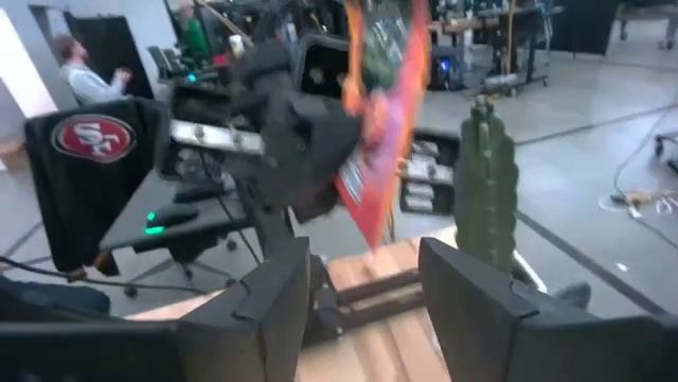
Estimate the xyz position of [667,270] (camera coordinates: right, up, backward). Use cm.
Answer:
(157.0, -36.4, -160.9)

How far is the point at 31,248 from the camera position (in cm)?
269.3

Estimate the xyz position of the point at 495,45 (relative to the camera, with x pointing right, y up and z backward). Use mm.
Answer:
(2070, 1913, -4423)

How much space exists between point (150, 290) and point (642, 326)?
2237 millimetres

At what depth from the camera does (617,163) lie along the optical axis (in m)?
2.511

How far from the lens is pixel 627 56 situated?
5.090 metres

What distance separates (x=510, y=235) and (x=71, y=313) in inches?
21.86

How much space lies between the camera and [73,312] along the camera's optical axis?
1.449 feet

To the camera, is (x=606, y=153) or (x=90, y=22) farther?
(x=90, y=22)

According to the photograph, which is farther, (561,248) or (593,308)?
(561,248)

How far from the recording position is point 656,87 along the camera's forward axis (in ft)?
12.347

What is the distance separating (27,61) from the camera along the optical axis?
3832 millimetres

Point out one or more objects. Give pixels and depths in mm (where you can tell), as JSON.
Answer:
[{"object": "person", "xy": [79, 64]}, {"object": "cactus", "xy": [486, 191], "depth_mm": 366}]

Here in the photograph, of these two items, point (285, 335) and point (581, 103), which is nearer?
point (285, 335)

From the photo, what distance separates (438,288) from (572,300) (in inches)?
22.65

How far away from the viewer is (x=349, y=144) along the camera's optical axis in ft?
0.493

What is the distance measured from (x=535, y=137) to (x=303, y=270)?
3620 millimetres

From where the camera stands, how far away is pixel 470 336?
0.249 feet
